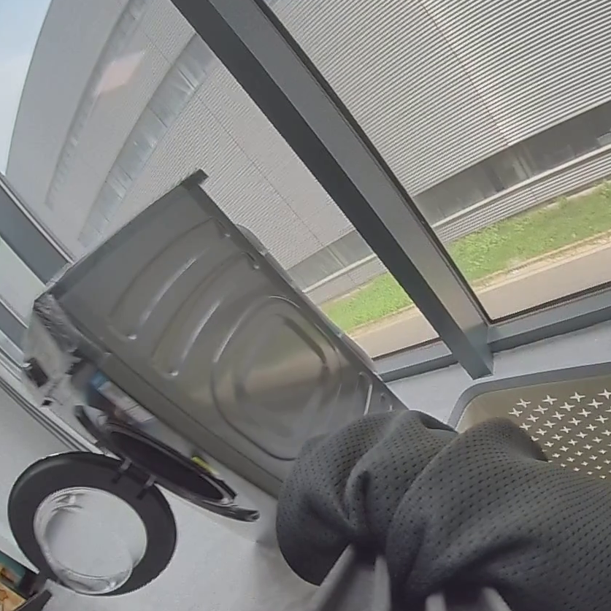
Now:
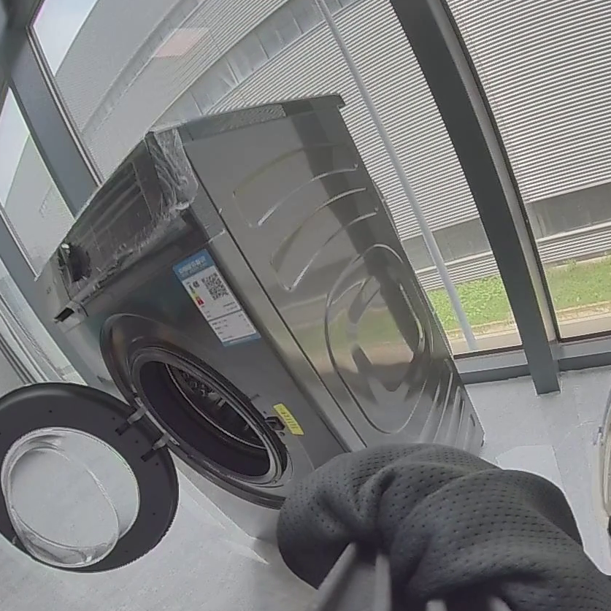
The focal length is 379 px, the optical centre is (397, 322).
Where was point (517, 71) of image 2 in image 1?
[371, 84]
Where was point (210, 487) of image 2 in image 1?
[200, 509]
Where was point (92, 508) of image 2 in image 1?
[110, 543]
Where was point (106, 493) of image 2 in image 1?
[117, 531]
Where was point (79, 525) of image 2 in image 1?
[103, 558]
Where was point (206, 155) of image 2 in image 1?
[83, 296]
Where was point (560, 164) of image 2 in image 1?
[438, 163]
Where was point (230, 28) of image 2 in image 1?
[120, 104]
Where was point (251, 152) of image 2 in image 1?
[117, 276]
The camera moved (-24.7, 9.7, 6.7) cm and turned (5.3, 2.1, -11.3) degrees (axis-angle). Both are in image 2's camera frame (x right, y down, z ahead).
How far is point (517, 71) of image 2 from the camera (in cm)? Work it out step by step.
In image 1: (371, 84)
Lens distortion: too large to triangulate
Depth ≈ 70.7 cm
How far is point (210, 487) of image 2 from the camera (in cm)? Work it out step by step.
In image 1: (200, 509)
Lens distortion: too large to triangulate
Depth ≈ 78.9 cm
